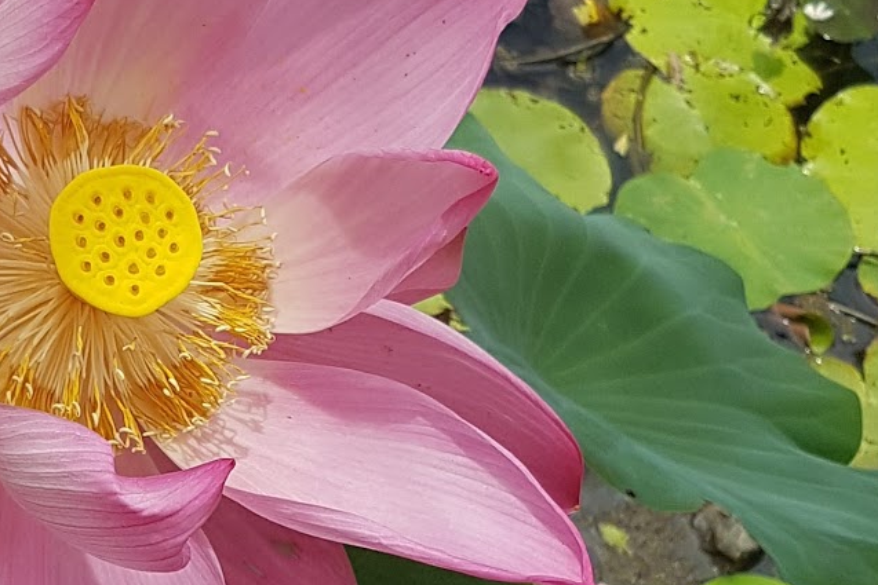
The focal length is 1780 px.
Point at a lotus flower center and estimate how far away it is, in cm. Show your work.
Pixel: (126, 238)
Endpoints: (58, 194), (190, 282)
Size in pixels = sqrt((190 - 58)**2 + (282 - 194)**2) = 159 px
Real size ~ 3.3 cm
Distance = focal length * real size / size in pixels = 1780 * 3.3 / 159 = 36.9 cm
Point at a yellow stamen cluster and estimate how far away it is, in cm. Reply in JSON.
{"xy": [88, 318], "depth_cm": 38.4}
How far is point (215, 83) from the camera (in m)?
0.382
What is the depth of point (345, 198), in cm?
37.4
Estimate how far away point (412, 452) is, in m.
0.363
